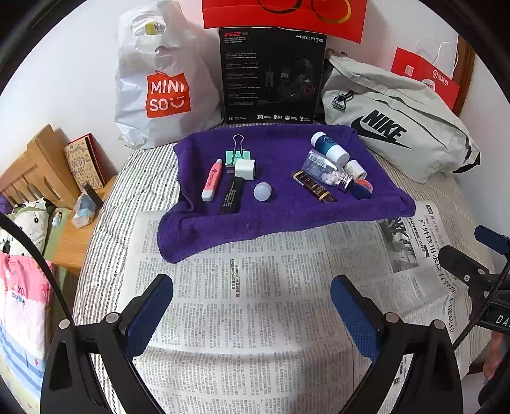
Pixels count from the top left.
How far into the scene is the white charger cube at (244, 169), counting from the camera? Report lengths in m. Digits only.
0.285
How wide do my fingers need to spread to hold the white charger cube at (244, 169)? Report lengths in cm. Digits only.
3.1
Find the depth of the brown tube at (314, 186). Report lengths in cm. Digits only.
28.2
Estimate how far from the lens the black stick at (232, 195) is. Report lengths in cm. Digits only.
27.3
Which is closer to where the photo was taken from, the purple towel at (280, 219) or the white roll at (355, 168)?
purple towel
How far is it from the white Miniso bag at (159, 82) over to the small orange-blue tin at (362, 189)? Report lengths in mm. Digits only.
385
